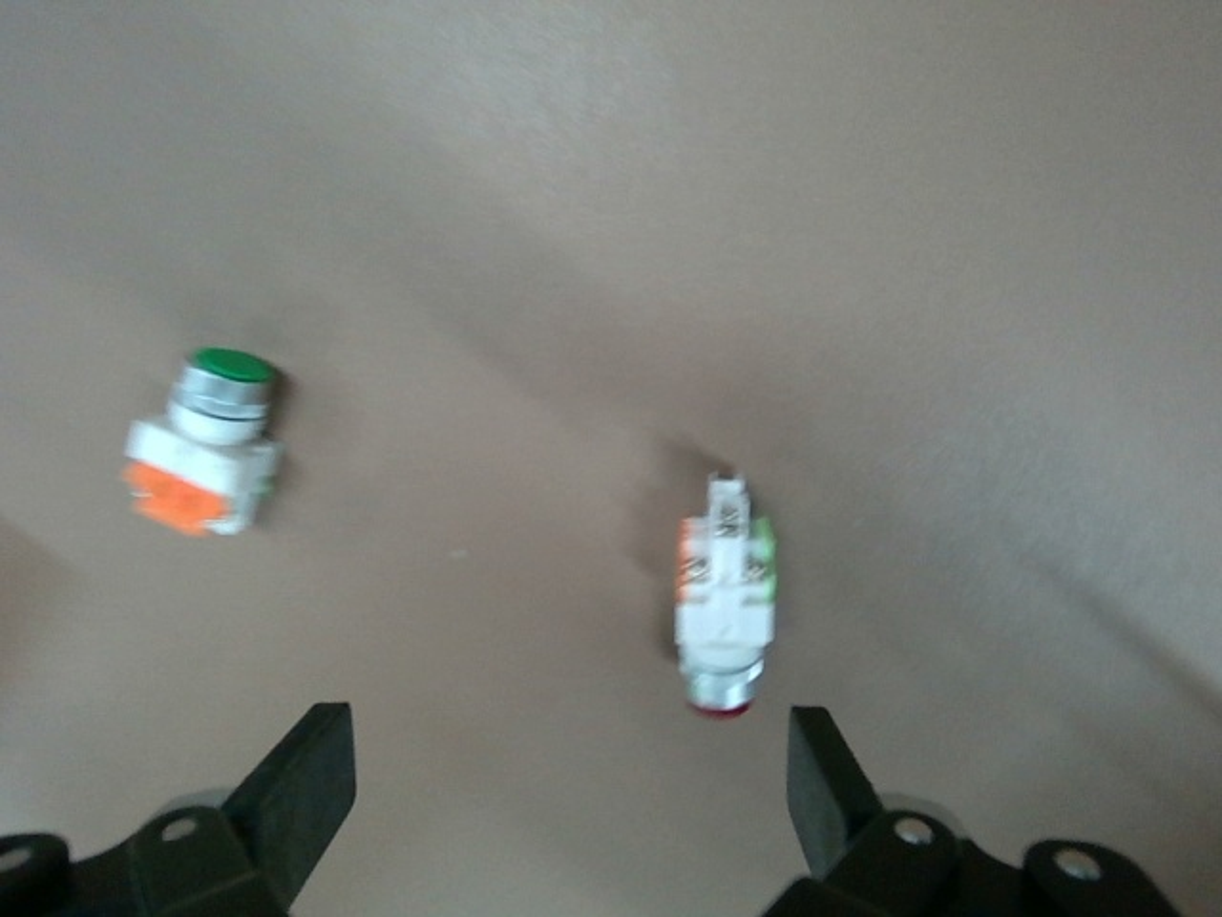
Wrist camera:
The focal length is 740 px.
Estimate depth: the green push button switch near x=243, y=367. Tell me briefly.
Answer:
Roughly 260 mm from the viewpoint.
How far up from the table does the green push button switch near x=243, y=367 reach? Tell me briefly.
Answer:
It's 20 mm tall.
